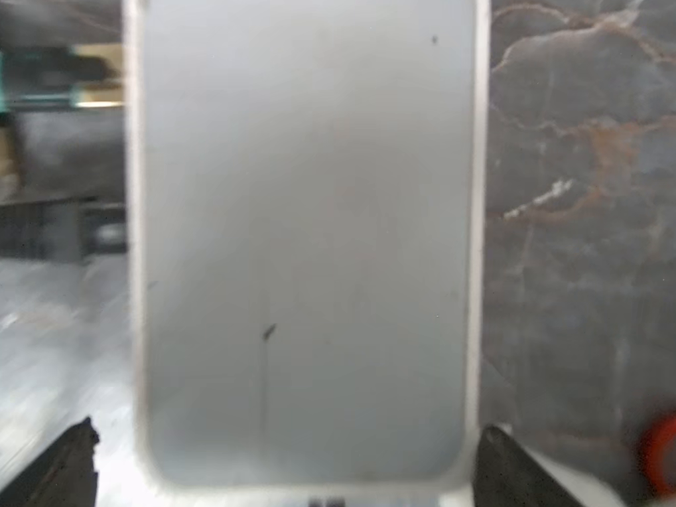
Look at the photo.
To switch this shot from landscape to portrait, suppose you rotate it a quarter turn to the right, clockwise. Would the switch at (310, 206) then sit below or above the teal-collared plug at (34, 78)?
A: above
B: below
B
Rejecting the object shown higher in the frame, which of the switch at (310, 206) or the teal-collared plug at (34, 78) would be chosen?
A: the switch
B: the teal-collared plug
A
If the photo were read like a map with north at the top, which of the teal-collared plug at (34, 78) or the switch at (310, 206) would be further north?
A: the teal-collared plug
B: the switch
A
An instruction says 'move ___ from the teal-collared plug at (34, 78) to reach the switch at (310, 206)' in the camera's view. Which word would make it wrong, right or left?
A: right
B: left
B
